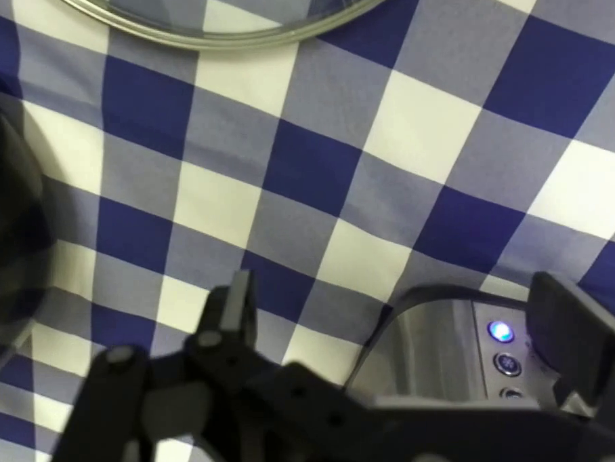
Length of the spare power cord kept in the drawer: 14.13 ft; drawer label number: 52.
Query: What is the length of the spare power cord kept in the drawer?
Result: The spare power cord is 14.13 ft long.
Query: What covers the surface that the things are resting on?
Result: It is covered by a checked cloth in blue, white and greyish blue.
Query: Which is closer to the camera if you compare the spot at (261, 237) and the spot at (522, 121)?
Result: spot at (522, 121)
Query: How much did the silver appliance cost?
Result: The photo can't show what the appliance cost, so I can't tell.
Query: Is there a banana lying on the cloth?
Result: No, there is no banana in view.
